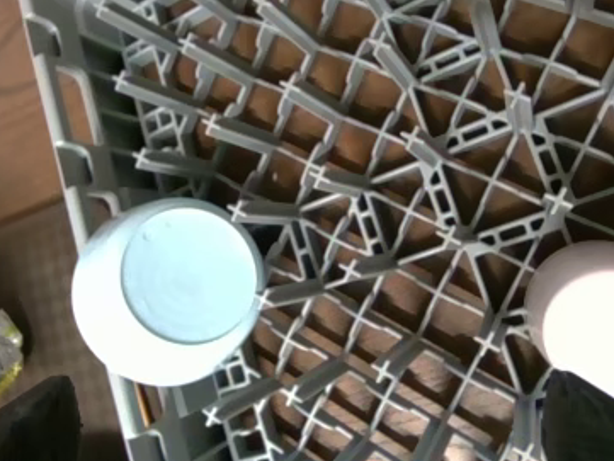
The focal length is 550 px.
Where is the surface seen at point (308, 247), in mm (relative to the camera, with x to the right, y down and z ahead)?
(1, 11, 376)

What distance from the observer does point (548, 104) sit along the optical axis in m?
0.32

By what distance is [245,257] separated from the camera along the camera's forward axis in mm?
307

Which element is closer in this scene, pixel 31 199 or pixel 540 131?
pixel 540 131

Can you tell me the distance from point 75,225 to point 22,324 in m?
0.20

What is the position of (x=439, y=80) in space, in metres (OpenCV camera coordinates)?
(0.085, -0.096, 0.348)

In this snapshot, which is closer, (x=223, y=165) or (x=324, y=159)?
(x=324, y=159)

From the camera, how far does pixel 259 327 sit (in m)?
0.40

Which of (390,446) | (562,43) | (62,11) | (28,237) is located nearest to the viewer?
(562,43)

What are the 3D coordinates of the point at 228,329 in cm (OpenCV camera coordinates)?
(-4.2, 5.3, 29.9)

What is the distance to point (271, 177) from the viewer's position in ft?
1.30

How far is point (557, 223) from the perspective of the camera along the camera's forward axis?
1.031 feet

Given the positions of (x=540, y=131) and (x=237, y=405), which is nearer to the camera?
(x=540, y=131)

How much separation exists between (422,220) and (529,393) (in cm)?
12.0

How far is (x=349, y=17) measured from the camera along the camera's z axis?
0.38 meters

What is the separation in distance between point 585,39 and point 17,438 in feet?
1.13

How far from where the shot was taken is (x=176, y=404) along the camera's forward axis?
1.199ft

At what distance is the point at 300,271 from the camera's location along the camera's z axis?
0.38m

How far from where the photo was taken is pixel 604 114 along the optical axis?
0.31 meters

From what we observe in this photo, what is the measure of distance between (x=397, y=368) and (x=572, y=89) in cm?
19.0

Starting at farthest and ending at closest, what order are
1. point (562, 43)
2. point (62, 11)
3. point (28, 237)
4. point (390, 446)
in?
point (28, 237) > point (62, 11) > point (390, 446) > point (562, 43)

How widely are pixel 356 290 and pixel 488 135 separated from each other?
130 mm

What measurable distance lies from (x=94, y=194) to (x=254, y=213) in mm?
116
